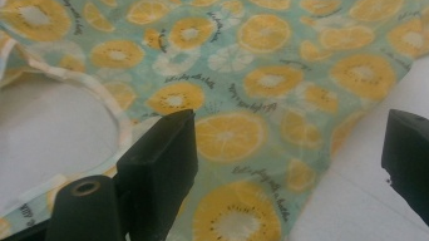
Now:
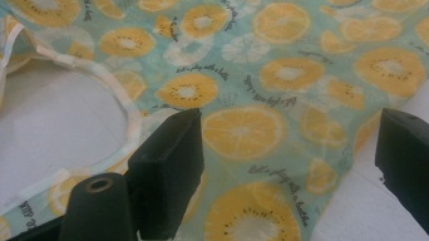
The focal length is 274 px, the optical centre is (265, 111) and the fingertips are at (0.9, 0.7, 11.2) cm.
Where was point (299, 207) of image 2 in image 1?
[280, 204]
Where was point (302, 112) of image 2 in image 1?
[282, 116]
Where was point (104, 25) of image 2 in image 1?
[94, 38]
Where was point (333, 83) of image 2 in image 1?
[310, 89]
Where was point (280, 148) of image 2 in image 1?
[261, 150]
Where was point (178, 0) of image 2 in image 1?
[166, 13]
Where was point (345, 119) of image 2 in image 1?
[321, 122]
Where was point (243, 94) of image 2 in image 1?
[228, 101]
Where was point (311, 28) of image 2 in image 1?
[292, 38]
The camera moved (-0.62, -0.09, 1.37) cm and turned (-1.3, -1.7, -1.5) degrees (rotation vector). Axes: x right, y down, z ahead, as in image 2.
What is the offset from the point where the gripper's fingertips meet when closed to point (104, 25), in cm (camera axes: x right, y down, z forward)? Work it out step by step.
In image 1: (94, 38)
Lens distortion: small
Without the rotation = (94, 38) rotated by (1.3, 1.7, 1.5) degrees = (106, 28)
Disparity in y = 28 - 25 = 3 px, too small to triangulate
Depth by eye ≈ 25.9 cm
Right of the camera ≈ -15.4 cm
Down from the camera ≈ -8.2 cm
From the fingertips = (right, down, depth) - fingertips = (-15.4, -8.2, 25.9) - (0.9, 0.7, 11.2) = (-16.3, -8.9, 14.7) cm
Between the fingers? no
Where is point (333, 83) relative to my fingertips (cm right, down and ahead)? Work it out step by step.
In image 1: (310, 89)
Lens distortion: small
Without the rotation = (310, 89) rotated by (1.3, 1.7, 1.5) degrees = (319, 84)
Disparity in x = 319 - 333 = -14 px
Pixels from centre = 319 - 265 = 54 px
Depth = (focal length × move right - pixels from centre × move ahead) / disparity = (274 × (-0.62) - 54 × 1.37) / (-14) = (-169.88 - 73.98) / (-14) = -243.86 / (-14) = 17.4 cm
Right of the camera = (x - centre x) × depth / focal length = (333 - 265) × 17.4 / 274 = 4.3 cm
Down from the camera = (y - centre y) × depth / focal length = (83 - 111) × 17.4 / 274 = -1.8 cm
From the fingertips = (right, down, depth) - fingertips = (4.3, -1.8, 17.4) - (0.9, 0.7, 11.2) = (3.4, -2.5, 6.2) cm
Between the fingers? no
